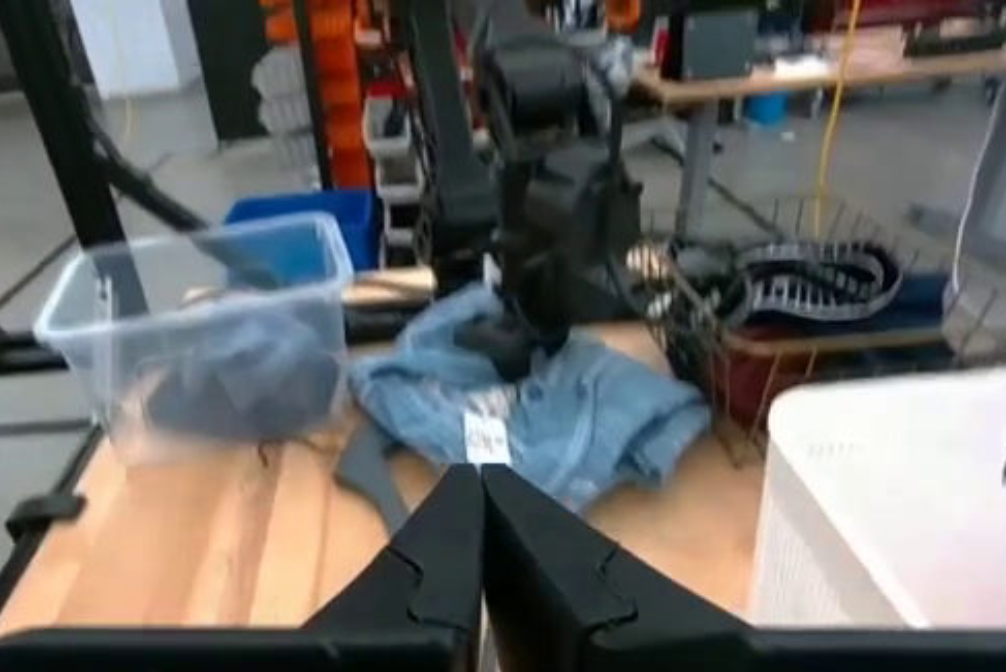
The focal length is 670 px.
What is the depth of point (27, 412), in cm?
228.5
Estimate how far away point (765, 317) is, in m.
0.520
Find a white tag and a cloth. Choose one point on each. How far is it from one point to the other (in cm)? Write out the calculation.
White tag: pixel (482, 426), depth ≈ 51.7 cm
Cloth: pixel (606, 420), depth ≈ 49.5 cm
Difference in the image plane ≈ 9.0 cm
Depth difference = 51.7 − 49.5 = 2.2 cm
Total distance = √(difference in the image plane² + depth difference²) = √(9.0² + 2.2²) = 9.3 cm
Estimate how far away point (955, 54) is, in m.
2.267
